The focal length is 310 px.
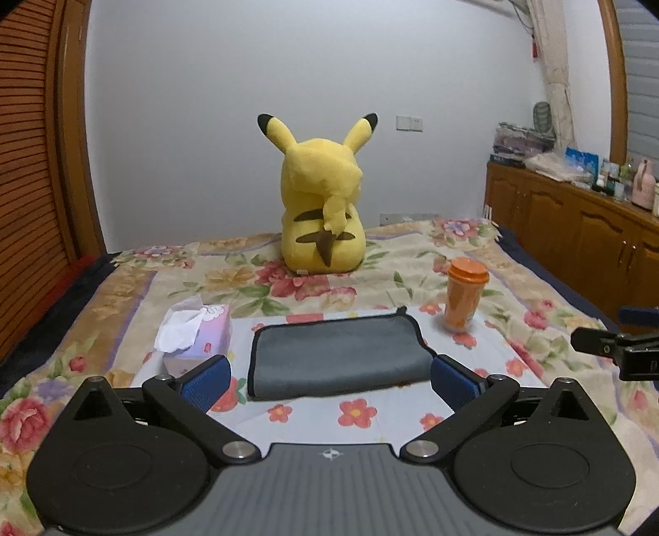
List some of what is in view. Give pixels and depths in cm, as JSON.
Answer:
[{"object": "white flowered cloth", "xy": [355, 415], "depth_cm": 39.3}, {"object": "yellow Pikachu plush", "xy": [324, 214], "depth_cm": 75.8}, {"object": "tissue box", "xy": [201, 336], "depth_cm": 45.7}, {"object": "grey towel", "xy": [338, 356], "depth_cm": 48.8}]

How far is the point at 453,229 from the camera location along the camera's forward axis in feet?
3.672

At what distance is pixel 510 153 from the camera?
1612mm

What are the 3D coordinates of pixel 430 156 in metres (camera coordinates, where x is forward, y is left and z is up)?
(1.765, -0.618, 0.697)

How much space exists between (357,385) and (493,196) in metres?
1.854

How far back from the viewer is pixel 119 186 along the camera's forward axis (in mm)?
1530

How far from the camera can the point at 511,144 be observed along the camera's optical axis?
1584 millimetres

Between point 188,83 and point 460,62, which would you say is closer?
point 188,83

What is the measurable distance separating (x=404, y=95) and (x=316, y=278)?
4.583ft

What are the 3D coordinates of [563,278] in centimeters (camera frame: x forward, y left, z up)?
(125.6, -119.0, -3.2)

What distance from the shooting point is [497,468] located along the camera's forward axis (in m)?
0.046

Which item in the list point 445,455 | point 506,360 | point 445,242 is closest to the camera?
point 445,455

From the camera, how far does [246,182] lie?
167.6 cm

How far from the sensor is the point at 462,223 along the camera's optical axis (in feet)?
3.752

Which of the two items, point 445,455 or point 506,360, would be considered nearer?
point 445,455

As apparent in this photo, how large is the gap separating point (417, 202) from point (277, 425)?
175.1cm

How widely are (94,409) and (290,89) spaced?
176.5 centimetres

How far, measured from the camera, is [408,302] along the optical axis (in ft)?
2.288
